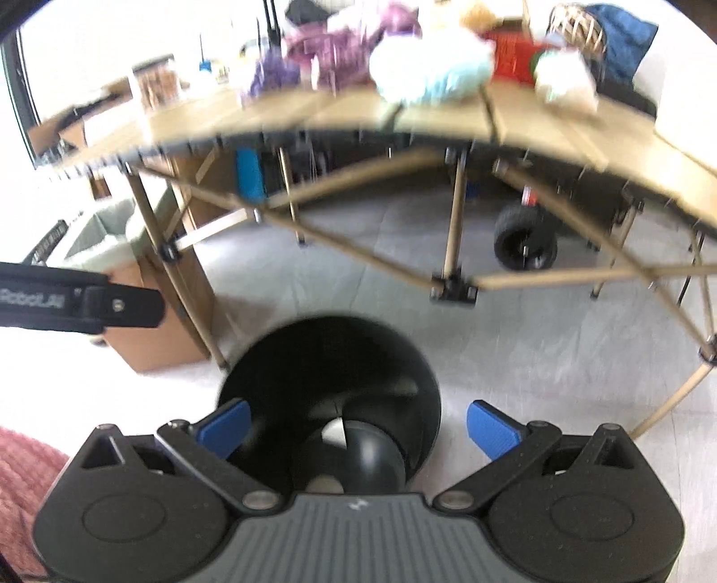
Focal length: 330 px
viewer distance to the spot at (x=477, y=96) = 228 mm
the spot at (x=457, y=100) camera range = 202 mm
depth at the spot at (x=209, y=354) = 674 mm
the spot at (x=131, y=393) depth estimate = 621 mm
